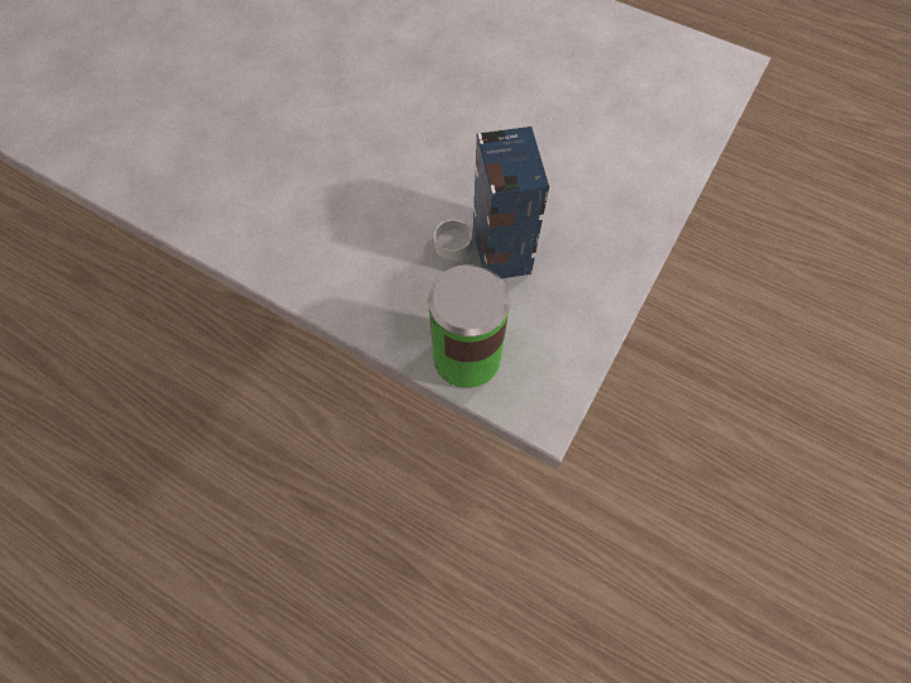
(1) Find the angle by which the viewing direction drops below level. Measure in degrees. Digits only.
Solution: 65
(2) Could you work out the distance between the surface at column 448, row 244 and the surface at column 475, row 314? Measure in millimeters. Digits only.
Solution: 190
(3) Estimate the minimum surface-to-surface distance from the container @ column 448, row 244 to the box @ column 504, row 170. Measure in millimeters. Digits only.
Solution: 5
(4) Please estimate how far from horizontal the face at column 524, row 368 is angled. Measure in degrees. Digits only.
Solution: 0
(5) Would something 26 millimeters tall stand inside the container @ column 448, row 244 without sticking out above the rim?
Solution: no
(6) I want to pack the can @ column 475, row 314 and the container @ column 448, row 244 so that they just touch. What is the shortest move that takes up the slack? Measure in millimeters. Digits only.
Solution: 80
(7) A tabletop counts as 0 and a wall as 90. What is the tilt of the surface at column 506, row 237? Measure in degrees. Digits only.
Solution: 90
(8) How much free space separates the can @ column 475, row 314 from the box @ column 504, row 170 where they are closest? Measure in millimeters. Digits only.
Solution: 56
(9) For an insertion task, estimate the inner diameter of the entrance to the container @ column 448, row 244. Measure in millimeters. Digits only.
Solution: 36
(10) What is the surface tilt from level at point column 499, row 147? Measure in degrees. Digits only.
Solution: 0
